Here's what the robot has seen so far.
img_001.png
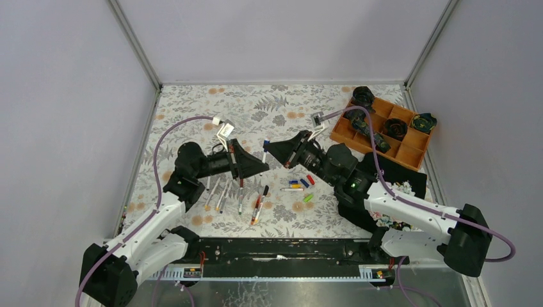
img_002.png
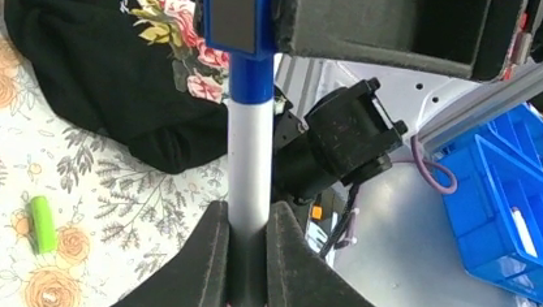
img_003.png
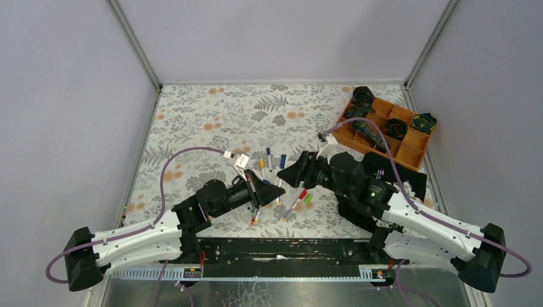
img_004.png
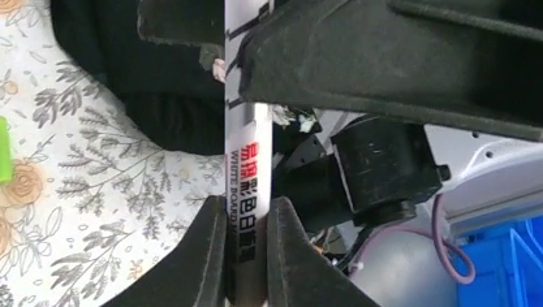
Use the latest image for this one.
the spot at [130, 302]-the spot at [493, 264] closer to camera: The spot at [130, 302]
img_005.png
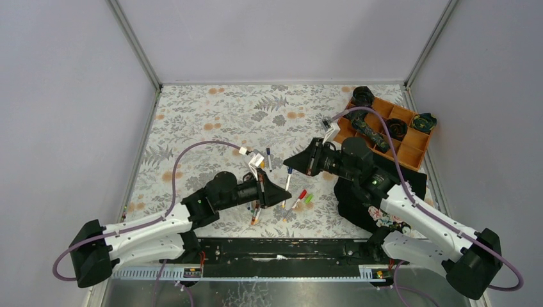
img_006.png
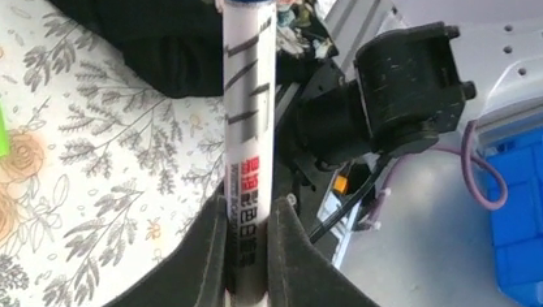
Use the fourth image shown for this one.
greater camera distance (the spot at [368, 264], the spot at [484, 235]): The spot at [484, 235]
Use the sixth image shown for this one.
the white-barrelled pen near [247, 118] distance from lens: 113 mm
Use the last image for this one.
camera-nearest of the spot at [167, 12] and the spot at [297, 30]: The spot at [167, 12]
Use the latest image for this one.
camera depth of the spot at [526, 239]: 685 mm
